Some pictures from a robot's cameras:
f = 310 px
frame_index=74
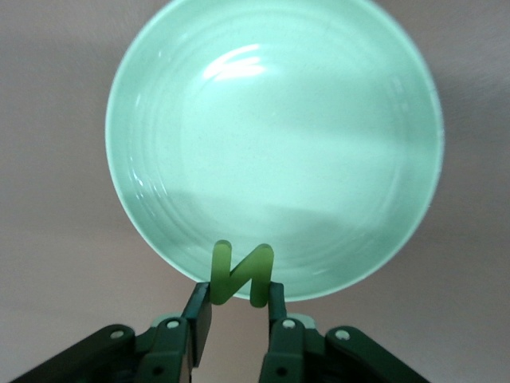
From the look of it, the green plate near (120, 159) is 20.1 cm from the camera.
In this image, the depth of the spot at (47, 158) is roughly 23.3 cm.
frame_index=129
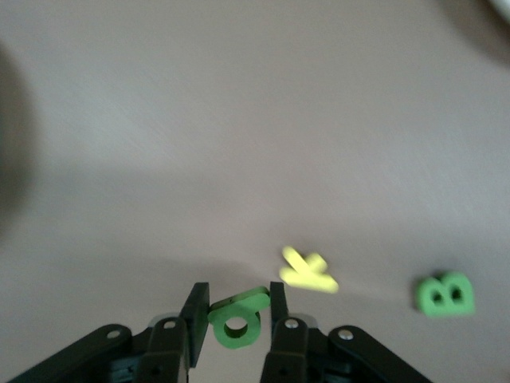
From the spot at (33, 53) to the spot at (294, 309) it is 24.4 cm.
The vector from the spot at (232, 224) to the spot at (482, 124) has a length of 17.0 cm.
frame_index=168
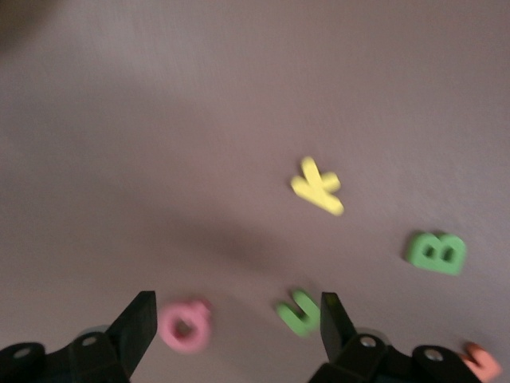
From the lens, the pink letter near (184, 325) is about 21.3 cm away.
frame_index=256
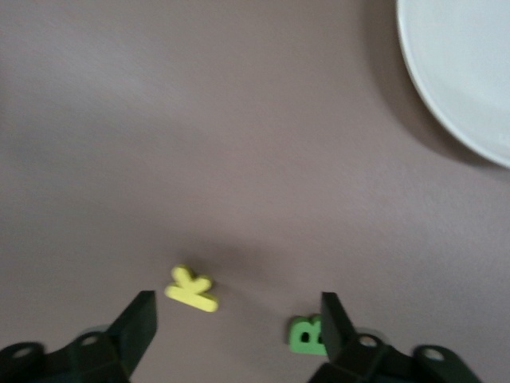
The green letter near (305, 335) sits 21.0 cm from the camera.
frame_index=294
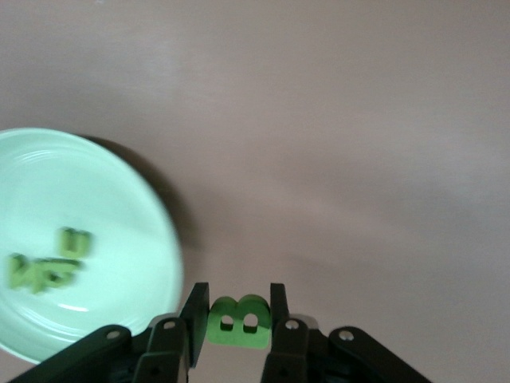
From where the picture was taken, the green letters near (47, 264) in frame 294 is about 26.1 cm away.
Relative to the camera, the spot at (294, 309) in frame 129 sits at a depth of 20.2 cm.
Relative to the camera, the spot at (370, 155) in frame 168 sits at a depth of 19.5 cm.
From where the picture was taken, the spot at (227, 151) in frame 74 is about 20.9 cm away.
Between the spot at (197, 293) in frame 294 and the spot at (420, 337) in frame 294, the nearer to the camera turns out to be the spot at (197, 293) in frame 294.
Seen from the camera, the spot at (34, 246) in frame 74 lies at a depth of 26.7 cm.
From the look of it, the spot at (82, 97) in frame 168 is 19.5 cm from the camera.
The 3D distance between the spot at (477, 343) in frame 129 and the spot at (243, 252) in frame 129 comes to 16.1 cm.
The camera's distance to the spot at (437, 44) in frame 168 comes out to 18.5 cm.
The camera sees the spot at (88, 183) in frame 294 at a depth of 24.7 cm.
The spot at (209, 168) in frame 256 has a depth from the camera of 20.5 cm.
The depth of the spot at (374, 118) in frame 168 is 19.1 cm.
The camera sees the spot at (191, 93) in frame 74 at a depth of 19.7 cm.
